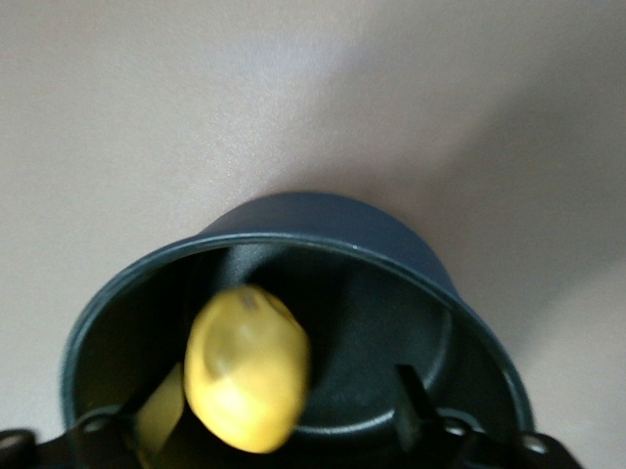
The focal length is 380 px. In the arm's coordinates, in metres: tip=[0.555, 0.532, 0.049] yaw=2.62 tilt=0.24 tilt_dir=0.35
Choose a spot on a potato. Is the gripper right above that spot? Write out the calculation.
Potato: at (246, 376)
Spot straight below the gripper: (290, 373)
Offset right in the image ~ -0.015 m
Offset up in the image ~ 0.006 m
Image right, in the arm's axes = (cos(yaw), sin(yaw)) = (cos(2.62), sin(2.62)) = (-0.867, 0.498)
Image up, in the arm's axes = (-sin(yaw), cos(yaw)) = (-0.498, -0.867)
Move = offset right * image right + offset up * image up = -0.015 * (-0.867, 0.498) + 0.006 * (-0.498, -0.867) = (0.010, -0.013) m
Goal = tip + move = (0.555, 0.532) + (0.010, -0.013) = (0.565, 0.519) m
Distance to move = sqrt(0.010**2 + (-0.013)**2) = 0.016 m
Lined up (within 0.02 m)? 0.016 < 0.02, so yes
